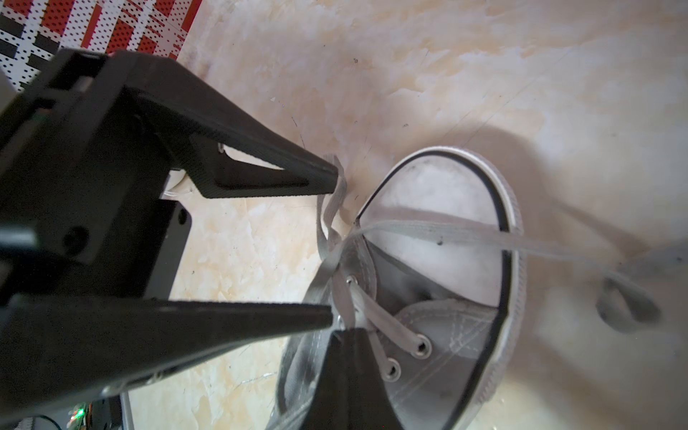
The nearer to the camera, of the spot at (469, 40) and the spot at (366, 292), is the spot at (366, 292).
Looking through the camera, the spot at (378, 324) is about 102 mm away.
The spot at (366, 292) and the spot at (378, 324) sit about 14 mm from each other.
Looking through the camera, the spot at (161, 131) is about 97 mm away.
